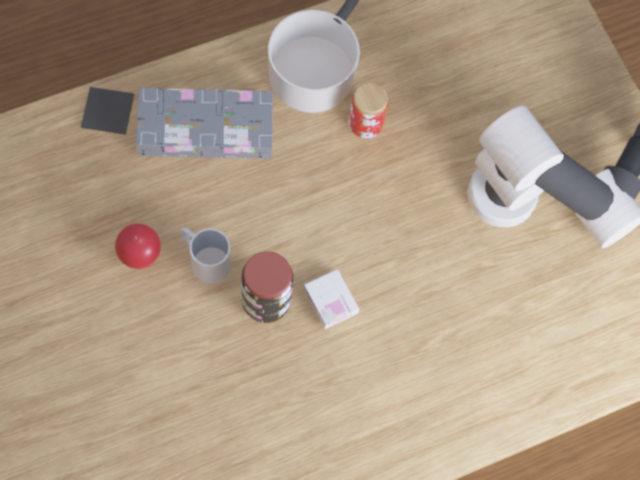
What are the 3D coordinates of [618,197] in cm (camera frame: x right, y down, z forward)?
(53.5, -7.6, 226.9)

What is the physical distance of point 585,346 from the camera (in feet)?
7.50

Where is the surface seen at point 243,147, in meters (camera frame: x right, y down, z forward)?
(-0.141, -0.170, 2.330)

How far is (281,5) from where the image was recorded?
3.50m

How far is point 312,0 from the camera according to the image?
11.519 feet

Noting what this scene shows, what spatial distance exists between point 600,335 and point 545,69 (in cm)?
54.3

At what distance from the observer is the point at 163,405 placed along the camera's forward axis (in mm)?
2207

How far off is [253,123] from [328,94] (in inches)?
5.90

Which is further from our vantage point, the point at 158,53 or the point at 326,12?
the point at 158,53

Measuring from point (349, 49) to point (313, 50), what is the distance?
0.247 ft

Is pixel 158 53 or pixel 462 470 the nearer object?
pixel 462 470

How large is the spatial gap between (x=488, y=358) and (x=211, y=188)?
59.7cm

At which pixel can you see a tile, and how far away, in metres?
[107,110], 2.390 metres

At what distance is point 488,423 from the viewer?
87.71 inches

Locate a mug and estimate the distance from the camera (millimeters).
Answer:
[208, 254], 2303 millimeters

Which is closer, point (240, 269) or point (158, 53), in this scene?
point (240, 269)

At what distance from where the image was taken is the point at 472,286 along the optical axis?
231.4cm

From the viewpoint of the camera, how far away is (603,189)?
2249mm

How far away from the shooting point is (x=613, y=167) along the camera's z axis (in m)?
2.30
